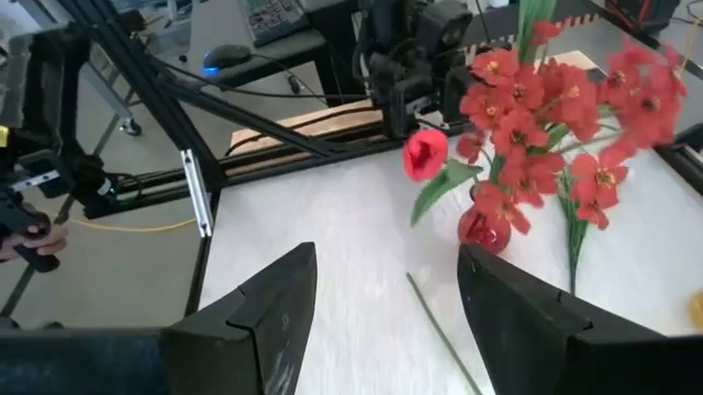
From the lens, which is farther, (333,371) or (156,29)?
(156,29)

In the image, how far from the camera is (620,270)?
438mm

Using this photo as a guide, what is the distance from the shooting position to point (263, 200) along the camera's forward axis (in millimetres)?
644

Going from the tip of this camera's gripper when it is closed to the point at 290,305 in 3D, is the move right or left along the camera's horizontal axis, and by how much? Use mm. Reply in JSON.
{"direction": "left", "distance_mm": 24}

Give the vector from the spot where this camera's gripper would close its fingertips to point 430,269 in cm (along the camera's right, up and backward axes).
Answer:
(9.2, -7.9, -38.3)

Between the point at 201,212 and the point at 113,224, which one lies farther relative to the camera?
the point at 113,224

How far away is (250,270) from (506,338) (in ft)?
1.700

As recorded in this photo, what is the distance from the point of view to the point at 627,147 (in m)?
0.221

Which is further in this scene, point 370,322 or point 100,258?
point 100,258

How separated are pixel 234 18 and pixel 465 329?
3.461 feet

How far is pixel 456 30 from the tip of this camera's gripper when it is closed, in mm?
355

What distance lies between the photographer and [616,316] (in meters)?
0.064

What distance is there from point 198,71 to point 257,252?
0.543 metres

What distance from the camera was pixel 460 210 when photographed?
0.545 metres

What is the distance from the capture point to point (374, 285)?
1.615 feet

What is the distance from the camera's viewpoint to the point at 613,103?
240mm

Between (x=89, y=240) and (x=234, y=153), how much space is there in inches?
67.43

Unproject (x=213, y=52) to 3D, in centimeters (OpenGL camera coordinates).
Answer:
(-35.0, 36.1, -86.5)

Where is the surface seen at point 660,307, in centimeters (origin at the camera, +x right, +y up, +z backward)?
(34.9, -12.5, -40.2)

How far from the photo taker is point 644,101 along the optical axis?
233 millimetres

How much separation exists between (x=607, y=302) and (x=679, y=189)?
0.719 ft

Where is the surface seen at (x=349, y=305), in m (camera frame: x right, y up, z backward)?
(-0.008, -0.145, -0.480)

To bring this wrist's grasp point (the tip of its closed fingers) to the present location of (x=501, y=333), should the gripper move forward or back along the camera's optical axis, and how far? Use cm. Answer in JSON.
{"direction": "back", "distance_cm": 3.0}

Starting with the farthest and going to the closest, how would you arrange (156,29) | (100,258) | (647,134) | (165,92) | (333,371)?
(156,29) > (100,258) > (165,92) > (333,371) > (647,134)

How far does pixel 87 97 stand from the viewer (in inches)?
119.74

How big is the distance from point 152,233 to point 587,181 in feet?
6.669

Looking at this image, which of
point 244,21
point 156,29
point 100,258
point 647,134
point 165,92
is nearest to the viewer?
point 647,134
